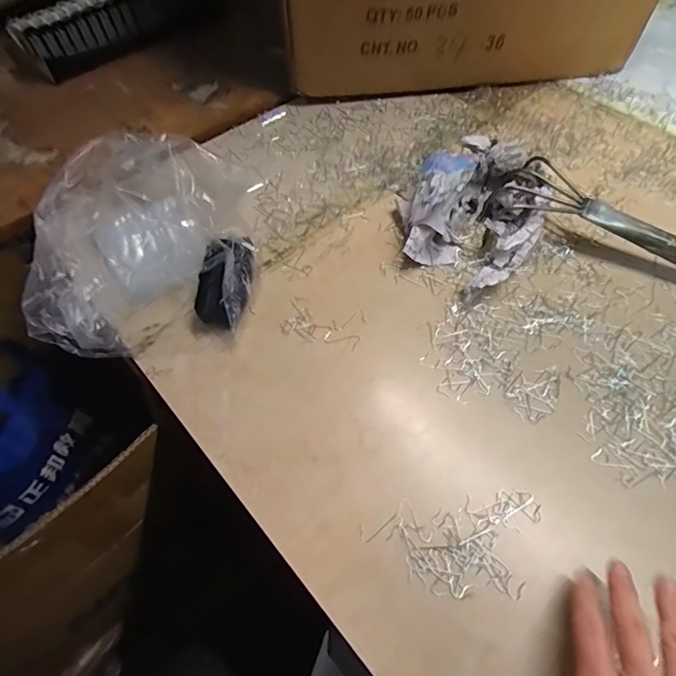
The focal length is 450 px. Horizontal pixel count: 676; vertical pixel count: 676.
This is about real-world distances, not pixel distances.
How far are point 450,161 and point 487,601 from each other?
433 millimetres

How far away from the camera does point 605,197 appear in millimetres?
563

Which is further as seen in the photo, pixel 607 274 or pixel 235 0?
pixel 235 0

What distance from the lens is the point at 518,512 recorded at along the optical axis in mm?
361

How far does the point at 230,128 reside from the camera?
66.5 centimetres

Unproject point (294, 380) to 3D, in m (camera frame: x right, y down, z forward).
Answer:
(-0.042, 0.040, 0.435)

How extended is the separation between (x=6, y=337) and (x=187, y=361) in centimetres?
33.7

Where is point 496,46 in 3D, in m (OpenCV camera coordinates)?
(0.225, -0.413, 0.643)

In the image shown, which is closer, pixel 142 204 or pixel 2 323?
pixel 142 204

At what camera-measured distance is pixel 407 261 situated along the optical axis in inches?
20.00

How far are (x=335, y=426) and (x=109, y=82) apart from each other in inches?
26.79

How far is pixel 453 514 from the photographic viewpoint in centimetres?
36.2

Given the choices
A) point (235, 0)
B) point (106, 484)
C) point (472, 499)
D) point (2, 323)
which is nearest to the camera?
point (472, 499)

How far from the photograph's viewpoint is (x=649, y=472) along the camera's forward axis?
376 mm

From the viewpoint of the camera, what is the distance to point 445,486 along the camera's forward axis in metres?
0.374

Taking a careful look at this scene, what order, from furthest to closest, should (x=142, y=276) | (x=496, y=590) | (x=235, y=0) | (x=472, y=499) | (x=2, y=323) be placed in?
(x=235, y=0)
(x=2, y=323)
(x=142, y=276)
(x=472, y=499)
(x=496, y=590)

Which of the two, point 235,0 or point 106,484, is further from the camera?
point 235,0

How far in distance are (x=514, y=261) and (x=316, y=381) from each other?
0.826 feet

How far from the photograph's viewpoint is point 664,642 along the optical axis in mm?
267

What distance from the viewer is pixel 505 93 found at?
694 millimetres

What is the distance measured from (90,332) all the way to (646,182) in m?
0.672

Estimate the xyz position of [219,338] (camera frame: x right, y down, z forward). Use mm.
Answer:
(-119, 0, 458)
